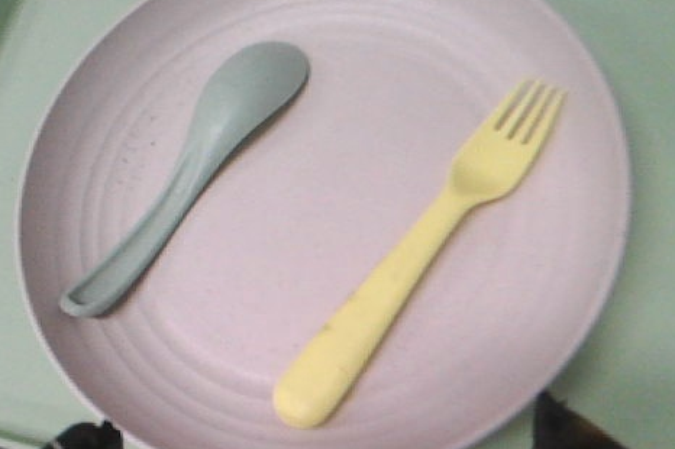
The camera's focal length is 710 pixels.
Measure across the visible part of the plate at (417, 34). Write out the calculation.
True size: about 22.0 cm
Edge pixels: (19, 216), (627, 216)
Size in pixels = 627 - 19 = 608 px
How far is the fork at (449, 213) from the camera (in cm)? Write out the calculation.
True size: about 16.1 cm
Edge pixels: (282, 420), (553, 87)
Size in pixels = sqrt((553 - 282)^2 + (420 - 87)^2) = 429 px
Depth = focal length * true size / size in pixels = 710 * 16.1 / 429 = 26.6 cm
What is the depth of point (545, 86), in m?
0.274
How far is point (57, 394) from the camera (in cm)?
28.0
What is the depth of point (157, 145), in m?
0.306
